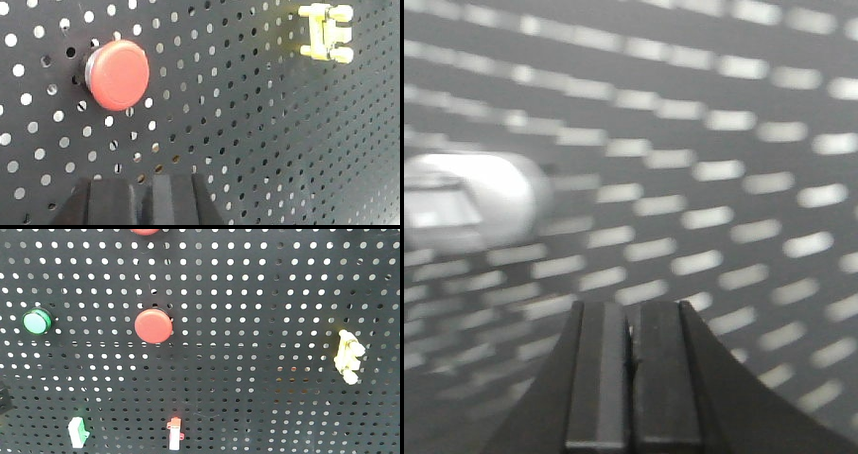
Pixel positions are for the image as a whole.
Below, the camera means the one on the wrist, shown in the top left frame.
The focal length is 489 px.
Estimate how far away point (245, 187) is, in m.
0.397
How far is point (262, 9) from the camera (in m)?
0.375
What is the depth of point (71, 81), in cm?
27.6
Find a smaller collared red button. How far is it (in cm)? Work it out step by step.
Position in the image: (118, 74)
Edge pixels: (116, 40), (116, 110)
Size in the image = 110 − 40 = 70 px
True size ≈ 3.7 cm
Distance from the camera = focal length × true size ÷ size in the image = 489 × 3.7 ÷ 70 = 25.8 cm
